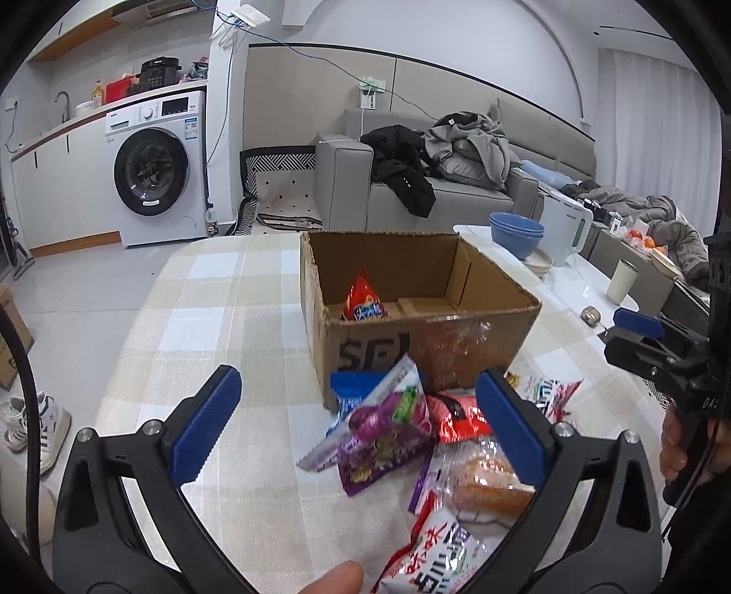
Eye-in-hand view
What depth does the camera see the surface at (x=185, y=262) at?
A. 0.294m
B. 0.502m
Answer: B
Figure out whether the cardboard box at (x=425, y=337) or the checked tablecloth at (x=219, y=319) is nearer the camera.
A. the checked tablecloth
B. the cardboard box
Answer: B
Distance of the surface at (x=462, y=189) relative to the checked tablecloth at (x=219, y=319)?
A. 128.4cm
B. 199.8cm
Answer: B
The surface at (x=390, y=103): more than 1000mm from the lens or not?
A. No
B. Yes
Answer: B
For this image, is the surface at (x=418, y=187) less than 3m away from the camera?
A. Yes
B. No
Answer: A
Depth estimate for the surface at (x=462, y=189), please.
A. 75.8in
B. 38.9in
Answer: A
